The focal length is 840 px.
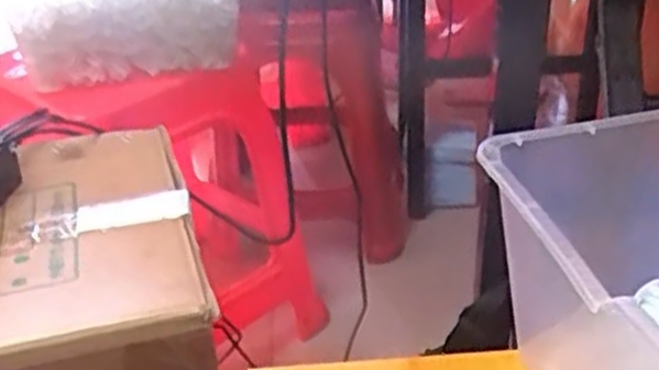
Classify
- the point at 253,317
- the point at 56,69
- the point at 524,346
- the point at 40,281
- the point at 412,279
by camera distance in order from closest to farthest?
the point at 524,346
the point at 40,281
the point at 56,69
the point at 253,317
the point at 412,279

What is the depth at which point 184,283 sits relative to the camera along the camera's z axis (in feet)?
2.074

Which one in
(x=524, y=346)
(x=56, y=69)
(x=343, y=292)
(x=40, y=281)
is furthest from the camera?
(x=343, y=292)

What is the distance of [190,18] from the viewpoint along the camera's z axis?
0.964 metres

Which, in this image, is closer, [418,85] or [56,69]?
[56,69]

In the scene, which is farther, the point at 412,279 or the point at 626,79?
the point at 412,279

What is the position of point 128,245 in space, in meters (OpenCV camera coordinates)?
(-0.168, 0.050, 0.692)

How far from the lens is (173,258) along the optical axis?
66.5 cm

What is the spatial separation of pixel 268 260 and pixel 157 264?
1.754ft

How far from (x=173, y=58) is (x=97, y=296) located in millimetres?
430

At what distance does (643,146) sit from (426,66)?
81.0cm

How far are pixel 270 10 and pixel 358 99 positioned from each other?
0.671ft

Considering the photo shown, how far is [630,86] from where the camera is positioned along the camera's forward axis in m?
0.671

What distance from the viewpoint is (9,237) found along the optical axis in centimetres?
70.9

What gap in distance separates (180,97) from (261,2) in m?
0.217

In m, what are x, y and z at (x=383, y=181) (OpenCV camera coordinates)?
(0.090, -0.006, 1.404)

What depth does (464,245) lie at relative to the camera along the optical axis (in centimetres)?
146.6

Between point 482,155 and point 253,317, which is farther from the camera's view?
point 253,317

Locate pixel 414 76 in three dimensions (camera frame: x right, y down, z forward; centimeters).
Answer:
(14.5, -18.6, 143.1)

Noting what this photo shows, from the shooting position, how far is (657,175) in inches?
24.94

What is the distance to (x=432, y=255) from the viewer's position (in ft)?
4.874

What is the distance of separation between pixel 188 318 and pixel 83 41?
458 mm

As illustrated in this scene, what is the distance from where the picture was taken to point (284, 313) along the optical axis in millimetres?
1223
